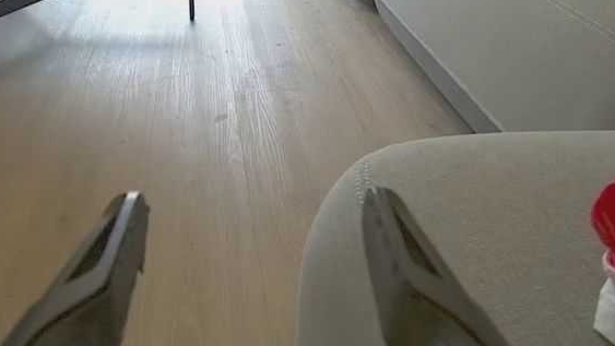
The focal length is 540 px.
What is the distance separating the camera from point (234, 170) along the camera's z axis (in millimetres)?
970

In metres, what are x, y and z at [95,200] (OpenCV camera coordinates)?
(-0.354, 0.047, 0.879)

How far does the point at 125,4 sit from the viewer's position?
5.237 ft

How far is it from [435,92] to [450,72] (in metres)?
0.16

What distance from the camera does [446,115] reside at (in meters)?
1.16

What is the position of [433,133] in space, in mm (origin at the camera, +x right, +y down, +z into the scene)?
(248, -80, 1101)

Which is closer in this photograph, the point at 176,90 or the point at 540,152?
the point at 540,152

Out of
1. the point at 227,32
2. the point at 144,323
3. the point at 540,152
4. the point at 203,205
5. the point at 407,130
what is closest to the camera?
the point at 540,152

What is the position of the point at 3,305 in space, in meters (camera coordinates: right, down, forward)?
(-0.407, 0.179, 0.703)

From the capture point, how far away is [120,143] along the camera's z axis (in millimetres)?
1016

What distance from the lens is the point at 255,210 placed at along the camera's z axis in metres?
0.89

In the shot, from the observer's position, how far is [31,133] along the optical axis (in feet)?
3.35

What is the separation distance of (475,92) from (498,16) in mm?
142

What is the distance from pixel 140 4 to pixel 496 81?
1137 millimetres

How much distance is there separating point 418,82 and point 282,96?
0.33m

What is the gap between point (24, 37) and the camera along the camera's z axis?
1375 mm

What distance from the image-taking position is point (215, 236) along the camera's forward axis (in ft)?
2.74

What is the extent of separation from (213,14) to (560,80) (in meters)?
1.08

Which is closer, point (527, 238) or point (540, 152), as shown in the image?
point (527, 238)

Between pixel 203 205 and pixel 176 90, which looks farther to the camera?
pixel 176 90

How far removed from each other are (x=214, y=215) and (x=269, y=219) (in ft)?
0.29

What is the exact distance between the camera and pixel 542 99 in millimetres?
804

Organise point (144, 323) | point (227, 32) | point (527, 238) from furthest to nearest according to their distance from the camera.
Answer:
point (227, 32), point (144, 323), point (527, 238)
